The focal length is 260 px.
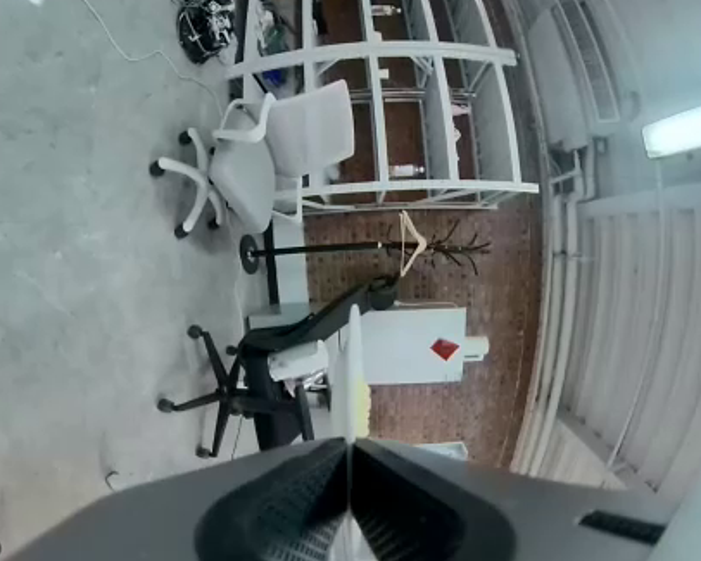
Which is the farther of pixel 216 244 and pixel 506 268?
pixel 506 268

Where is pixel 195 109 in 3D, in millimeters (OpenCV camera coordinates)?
(-816, -941, 1167)

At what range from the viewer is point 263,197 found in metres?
1.174

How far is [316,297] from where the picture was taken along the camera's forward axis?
6.971 feet

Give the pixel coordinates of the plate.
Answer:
(356, 390)

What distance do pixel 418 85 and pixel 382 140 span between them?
3.470ft

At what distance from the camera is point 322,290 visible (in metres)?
2.120

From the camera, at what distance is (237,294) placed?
5.175ft

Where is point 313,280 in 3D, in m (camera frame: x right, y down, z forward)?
(-0.304, -0.003, 2.119)

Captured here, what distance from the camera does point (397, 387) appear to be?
2200mm

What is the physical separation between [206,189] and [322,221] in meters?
1.070

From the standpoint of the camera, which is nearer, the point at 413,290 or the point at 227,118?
the point at 227,118

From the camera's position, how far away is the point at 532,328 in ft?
6.874

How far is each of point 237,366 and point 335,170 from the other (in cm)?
152.7

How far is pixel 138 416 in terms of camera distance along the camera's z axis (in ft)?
2.281

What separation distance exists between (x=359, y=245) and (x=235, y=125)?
40.09 inches

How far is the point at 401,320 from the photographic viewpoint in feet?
5.081

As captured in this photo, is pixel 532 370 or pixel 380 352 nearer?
pixel 380 352
